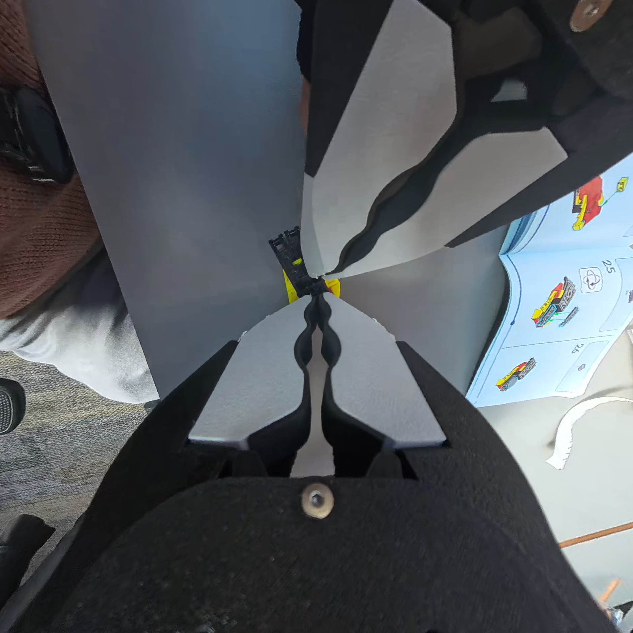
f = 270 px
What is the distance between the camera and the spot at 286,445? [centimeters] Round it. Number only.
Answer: 7
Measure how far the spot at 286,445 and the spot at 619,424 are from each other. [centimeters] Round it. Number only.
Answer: 38
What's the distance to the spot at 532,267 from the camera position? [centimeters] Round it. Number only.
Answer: 17
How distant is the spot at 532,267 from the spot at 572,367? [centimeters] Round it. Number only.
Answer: 11
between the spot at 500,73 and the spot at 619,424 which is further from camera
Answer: spot at 619,424
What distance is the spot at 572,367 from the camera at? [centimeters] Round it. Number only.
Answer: 21
